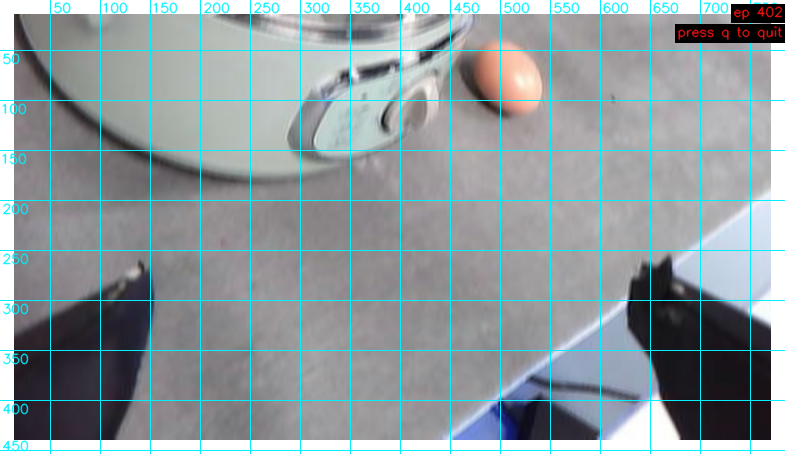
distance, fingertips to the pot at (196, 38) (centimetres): 19.8
